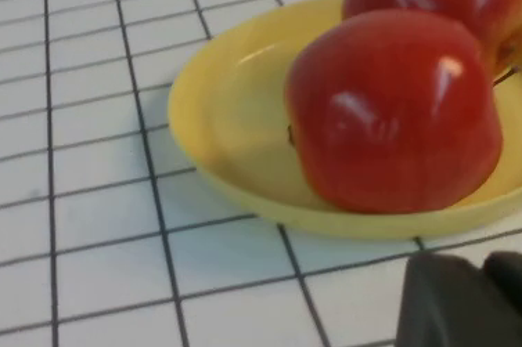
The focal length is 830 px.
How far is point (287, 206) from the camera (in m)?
0.317
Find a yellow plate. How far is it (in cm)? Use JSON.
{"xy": [227, 118], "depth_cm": 40.8}
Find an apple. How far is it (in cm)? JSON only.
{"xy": [391, 107], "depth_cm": 28.2}
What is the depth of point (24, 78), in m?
0.487
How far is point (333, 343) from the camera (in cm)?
28.8
